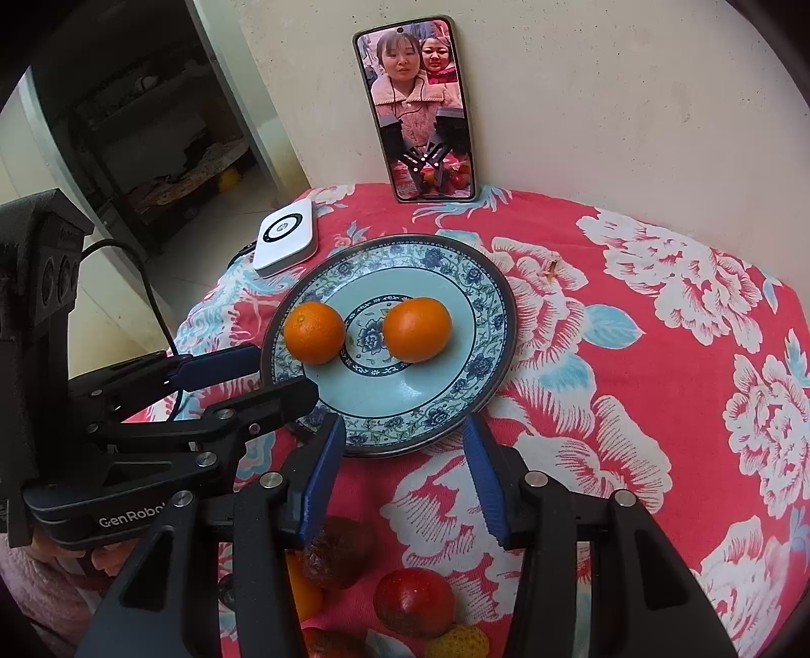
Identify the one closer to the camera: the phone or the red floral cloth.
Answer:
the red floral cloth
How wide is the bigger orange located at (x=417, y=327) where the fingers would close on it?
Answer:
3.3 cm
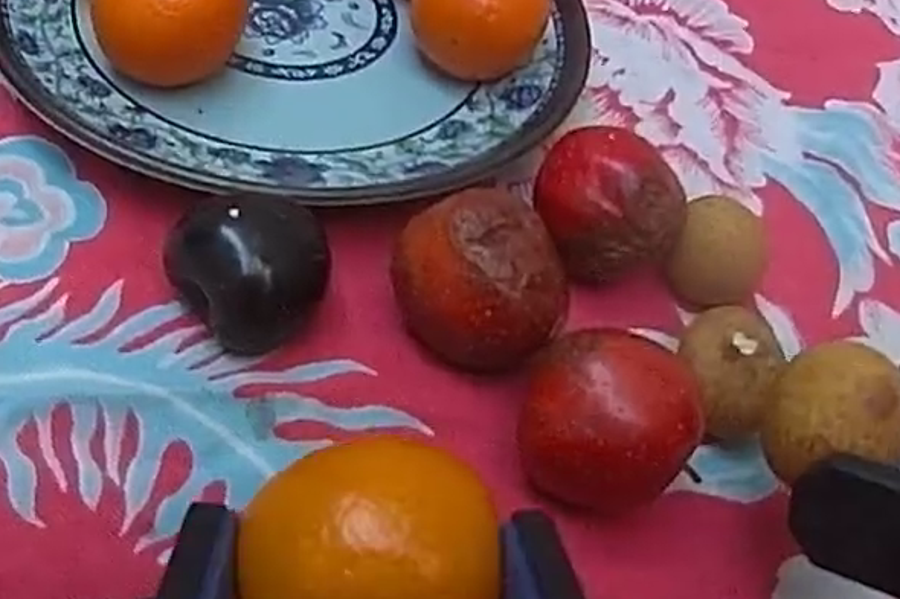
Identify the one closer to the camera: the orange located at (x=369, y=555) or the blue patterned plate.
Answer:
the orange
How wide is the dark fruit located at (x=479, y=287) where the fingers would close on it?
Answer:
3.0 cm
